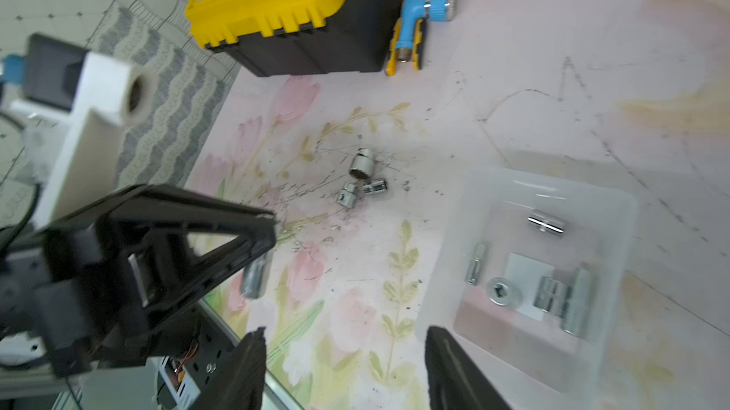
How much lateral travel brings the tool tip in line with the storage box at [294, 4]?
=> Should be 6.2cm left.
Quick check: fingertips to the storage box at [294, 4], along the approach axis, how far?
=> Roughly 34.9cm ahead of the tips.
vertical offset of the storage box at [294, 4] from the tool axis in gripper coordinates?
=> The gripper should go 9.7cm up.
